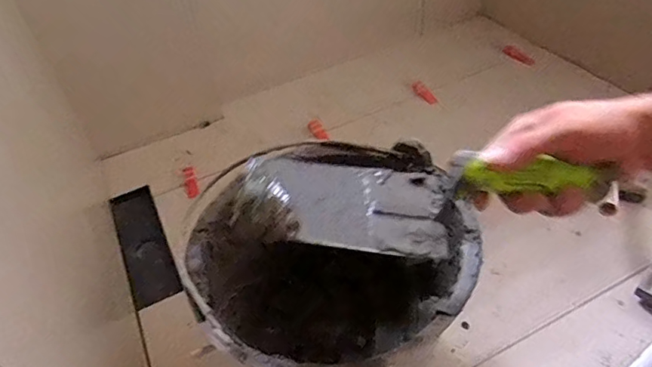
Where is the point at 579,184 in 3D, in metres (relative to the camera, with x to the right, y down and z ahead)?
(0.196, 0.001, 0.378)

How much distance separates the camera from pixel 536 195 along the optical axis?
38.1cm

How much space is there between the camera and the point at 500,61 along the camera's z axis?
4.272ft

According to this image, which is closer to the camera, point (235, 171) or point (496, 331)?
point (235, 171)

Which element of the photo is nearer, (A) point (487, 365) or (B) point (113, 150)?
(A) point (487, 365)

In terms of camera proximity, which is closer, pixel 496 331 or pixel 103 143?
pixel 496 331

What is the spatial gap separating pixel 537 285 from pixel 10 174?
0.958 m

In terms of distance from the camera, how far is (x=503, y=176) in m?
0.374

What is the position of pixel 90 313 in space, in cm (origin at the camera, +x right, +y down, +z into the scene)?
(-37.6, 20.7, 78.4)

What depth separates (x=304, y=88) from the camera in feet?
3.996

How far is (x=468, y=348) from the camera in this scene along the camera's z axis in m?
0.699

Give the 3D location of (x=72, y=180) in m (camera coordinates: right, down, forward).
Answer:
(-0.522, -0.005, 1.006)

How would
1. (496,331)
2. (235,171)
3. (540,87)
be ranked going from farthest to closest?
(540,87) > (496,331) > (235,171)

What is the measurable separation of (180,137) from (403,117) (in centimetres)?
52.1

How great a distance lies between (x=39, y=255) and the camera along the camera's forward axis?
841 millimetres

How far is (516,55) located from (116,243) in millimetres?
1037

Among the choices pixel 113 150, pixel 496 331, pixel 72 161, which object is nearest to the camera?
pixel 496 331

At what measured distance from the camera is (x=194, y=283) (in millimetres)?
507

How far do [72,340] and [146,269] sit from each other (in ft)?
0.618

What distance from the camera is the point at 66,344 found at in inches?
28.65

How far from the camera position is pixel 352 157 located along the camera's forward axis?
0.645 m

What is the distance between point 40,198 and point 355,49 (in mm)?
867

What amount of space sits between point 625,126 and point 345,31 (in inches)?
42.22
